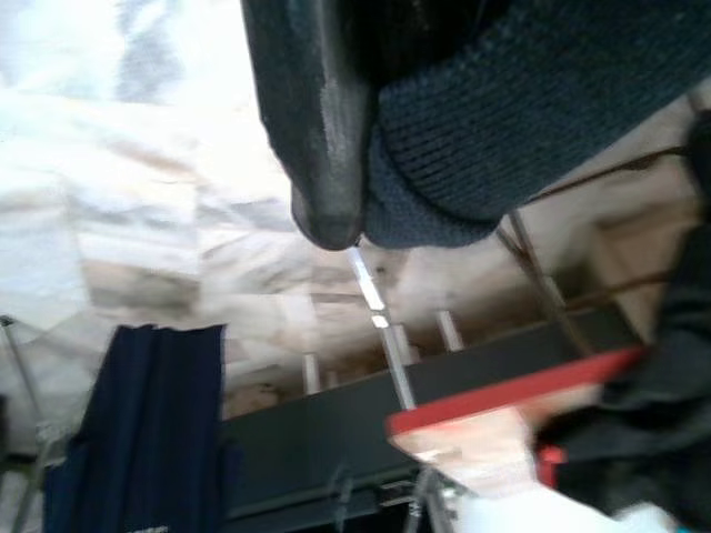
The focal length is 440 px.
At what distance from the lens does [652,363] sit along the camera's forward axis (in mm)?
273

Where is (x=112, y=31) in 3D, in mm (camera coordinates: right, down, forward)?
(-417, -418, 747)

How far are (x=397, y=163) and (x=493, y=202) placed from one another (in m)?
0.016

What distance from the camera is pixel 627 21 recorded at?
0.062 meters

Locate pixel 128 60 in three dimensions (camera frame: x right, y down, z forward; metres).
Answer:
(-0.410, -0.387, 0.785)

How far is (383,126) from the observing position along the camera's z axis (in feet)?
0.202

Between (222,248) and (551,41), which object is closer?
(551,41)

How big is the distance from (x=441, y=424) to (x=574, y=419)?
0.110m

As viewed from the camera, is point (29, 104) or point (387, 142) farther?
point (29, 104)

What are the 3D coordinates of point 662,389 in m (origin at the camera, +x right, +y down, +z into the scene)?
(0.192, 0.071, 0.276)

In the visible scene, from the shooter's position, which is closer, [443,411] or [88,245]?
[443,411]

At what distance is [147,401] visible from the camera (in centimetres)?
113.8

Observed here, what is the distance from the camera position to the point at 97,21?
73.4 centimetres

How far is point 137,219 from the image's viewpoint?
107.5 centimetres

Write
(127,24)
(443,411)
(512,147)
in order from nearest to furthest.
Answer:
(512,147)
(443,411)
(127,24)

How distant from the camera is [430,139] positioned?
0.060 metres

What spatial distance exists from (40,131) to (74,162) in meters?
0.081

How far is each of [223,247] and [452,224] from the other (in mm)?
1206

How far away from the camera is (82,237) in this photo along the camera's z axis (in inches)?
43.03

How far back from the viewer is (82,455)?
0.994m

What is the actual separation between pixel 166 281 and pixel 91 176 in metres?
0.412

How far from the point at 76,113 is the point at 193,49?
0.273m

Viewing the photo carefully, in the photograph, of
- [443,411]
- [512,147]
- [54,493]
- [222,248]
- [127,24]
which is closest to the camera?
[512,147]
